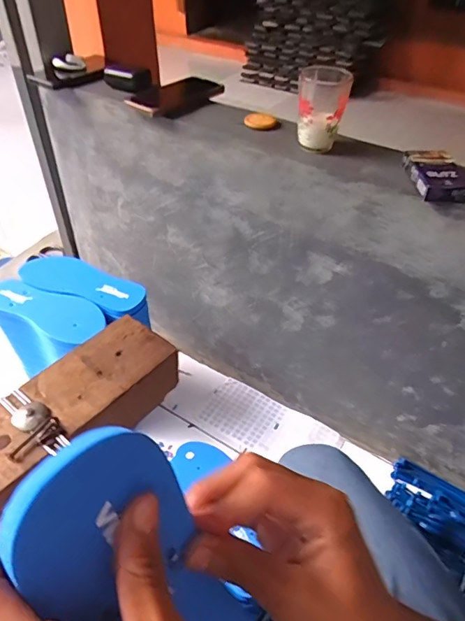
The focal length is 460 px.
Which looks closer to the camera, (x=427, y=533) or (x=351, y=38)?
(x=427, y=533)

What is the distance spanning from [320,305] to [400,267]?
156 mm

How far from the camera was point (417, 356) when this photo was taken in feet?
2.229

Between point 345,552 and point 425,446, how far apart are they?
62.2 cm

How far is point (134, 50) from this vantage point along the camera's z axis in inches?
41.52

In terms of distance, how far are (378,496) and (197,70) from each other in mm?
2290

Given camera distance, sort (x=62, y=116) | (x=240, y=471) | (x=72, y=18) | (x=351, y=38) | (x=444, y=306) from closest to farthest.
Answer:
1. (x=240, y=471)
2. (x=444, y=306)
3. (x=62, y=116)
4. (x=72, y=18)
5. (x=351, y=38)

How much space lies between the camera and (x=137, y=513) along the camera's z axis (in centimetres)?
18.8

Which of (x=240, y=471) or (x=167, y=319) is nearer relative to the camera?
(x=240, y=471)

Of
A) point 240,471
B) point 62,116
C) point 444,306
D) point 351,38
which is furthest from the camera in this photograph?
point 351,38

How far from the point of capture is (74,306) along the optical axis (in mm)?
763

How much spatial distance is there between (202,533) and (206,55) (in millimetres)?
2421

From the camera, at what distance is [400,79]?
198.2 cm

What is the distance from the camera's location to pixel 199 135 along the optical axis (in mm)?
680

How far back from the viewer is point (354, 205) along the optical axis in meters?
0.599

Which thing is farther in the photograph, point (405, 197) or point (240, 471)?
point (405, 197)

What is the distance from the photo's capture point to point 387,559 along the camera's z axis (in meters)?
0.482

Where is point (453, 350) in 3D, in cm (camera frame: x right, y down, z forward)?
(30.6, 5.5, 63.8)

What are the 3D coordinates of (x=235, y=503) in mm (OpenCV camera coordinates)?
(2, 94, 223)

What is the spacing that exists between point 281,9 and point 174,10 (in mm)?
650

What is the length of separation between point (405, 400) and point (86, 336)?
1.695 feet

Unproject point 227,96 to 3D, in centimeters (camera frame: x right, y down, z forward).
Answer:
(-2.2, -104.8, 225.6)

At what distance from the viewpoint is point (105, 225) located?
3.090 feet
